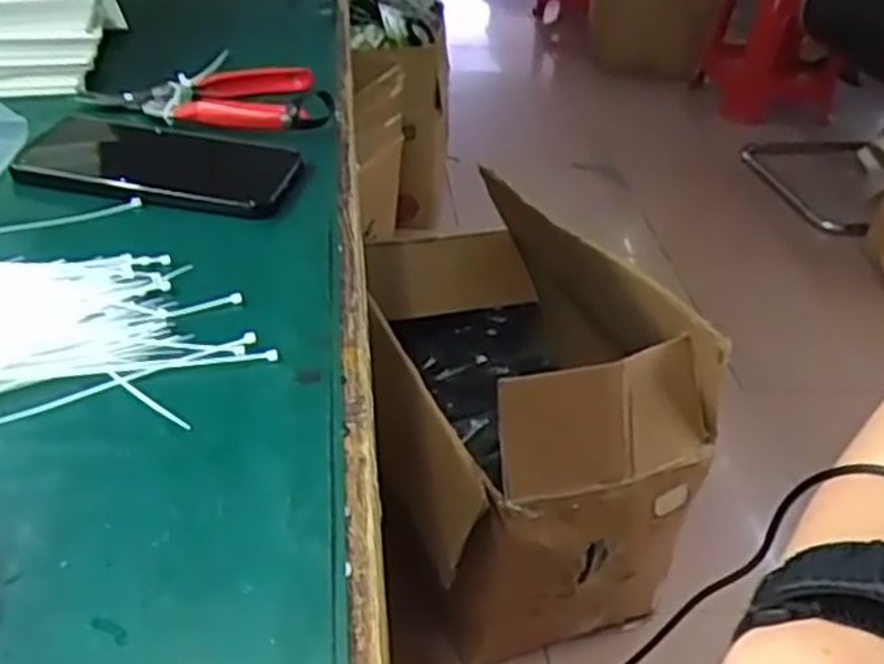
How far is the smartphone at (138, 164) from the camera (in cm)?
51.9
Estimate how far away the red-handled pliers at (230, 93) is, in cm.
59.1
